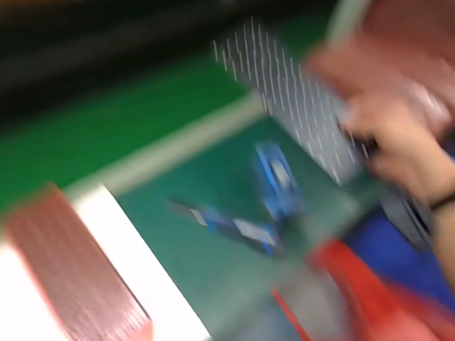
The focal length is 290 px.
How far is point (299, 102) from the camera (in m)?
0.43
